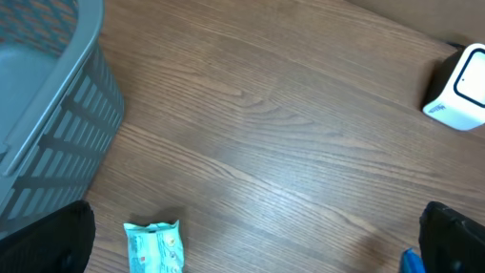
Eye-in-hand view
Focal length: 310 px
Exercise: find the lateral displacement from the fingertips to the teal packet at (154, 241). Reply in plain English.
Compared with the fingertips, the teal packet at (154, 241) sits off to the side by 13.2 cm to the left.
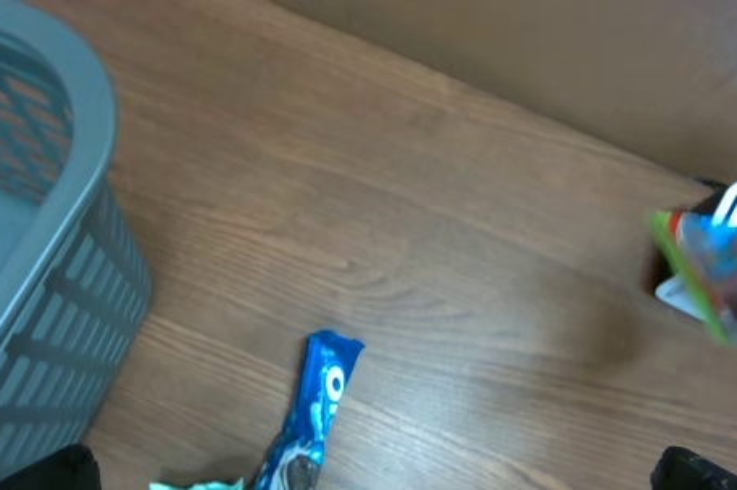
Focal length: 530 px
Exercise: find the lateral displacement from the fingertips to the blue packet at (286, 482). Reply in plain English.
Compared with the fingertips, the blue packet at (286, 482) sits off to the side by 6.9 cm to the left.
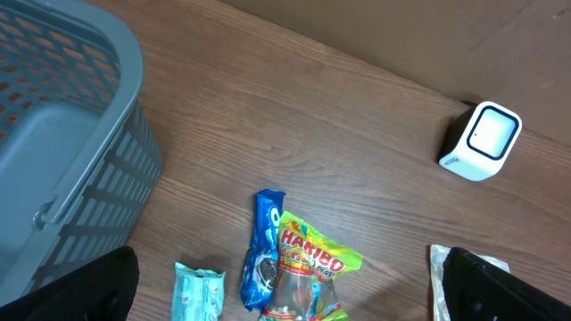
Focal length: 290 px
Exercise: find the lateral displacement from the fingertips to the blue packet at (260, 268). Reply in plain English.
Compared with the fingertips, the blue packet at (260, 268) sits off to the side by 4.0 cm to the left.
